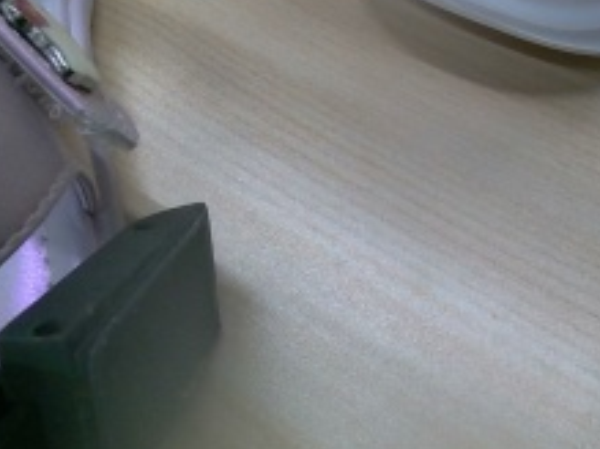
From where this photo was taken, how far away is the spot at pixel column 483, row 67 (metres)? Its depth is about 0.120 m.
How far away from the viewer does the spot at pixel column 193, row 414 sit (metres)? Approximately 0.101 m.
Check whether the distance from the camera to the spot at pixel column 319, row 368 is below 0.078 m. no
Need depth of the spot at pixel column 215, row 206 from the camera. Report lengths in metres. About 0.117 m from the camera.
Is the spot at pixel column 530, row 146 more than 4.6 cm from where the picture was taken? yes
